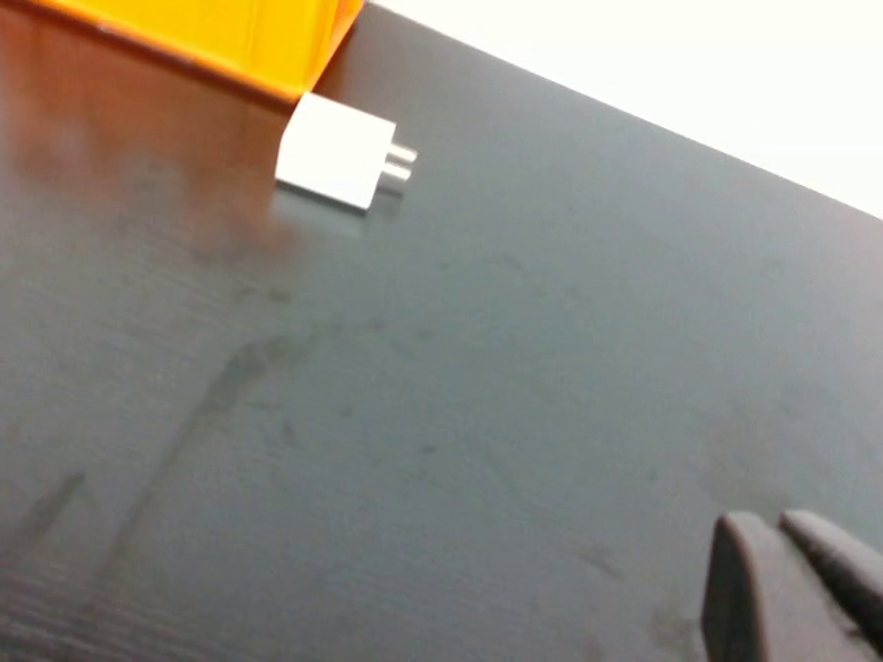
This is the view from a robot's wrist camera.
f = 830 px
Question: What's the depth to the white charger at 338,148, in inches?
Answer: ~17.5in

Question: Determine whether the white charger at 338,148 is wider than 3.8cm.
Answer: yes

